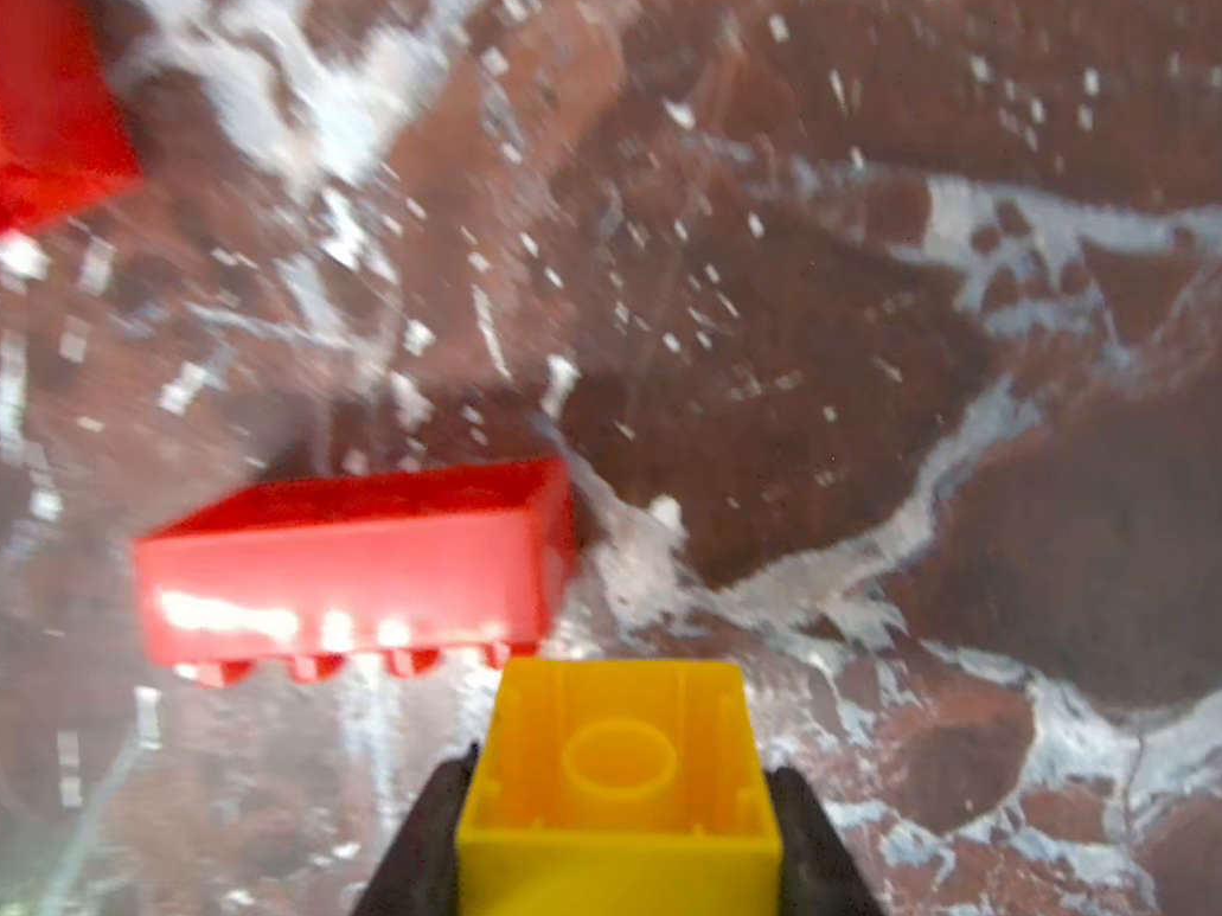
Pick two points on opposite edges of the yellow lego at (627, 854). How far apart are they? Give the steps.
Actual size: about 3.1 cm
Edge pixels: (458, 854), (781, 854)
Size in pixels = 781 - 458 = 323 px
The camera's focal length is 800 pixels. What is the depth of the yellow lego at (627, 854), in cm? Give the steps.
Depth = focal length * actual size / size in pixels = 800 * 3.1 / 323 = 7.7 cm
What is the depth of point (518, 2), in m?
0.140
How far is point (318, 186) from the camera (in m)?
0.147
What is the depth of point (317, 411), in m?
0.151
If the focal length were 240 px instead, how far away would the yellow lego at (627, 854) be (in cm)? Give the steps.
Depth = focal length * actual size / size in pixels = 240 * 3.1 / 323 = 2.3 cm
